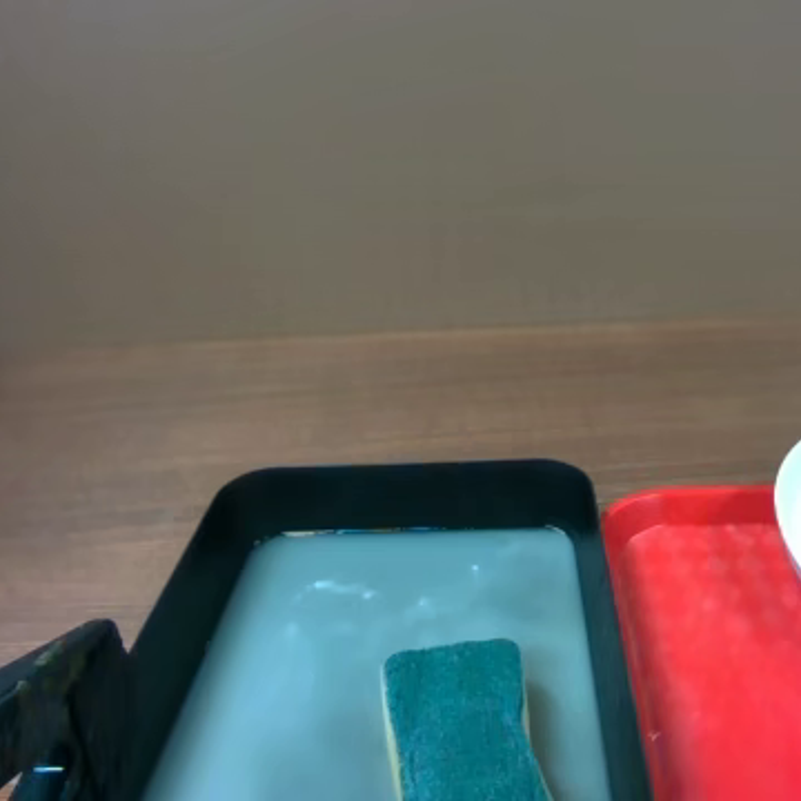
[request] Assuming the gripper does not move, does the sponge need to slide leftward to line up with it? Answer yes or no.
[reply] no
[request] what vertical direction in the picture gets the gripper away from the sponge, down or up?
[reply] up
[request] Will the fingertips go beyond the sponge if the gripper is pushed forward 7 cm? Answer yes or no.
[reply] no
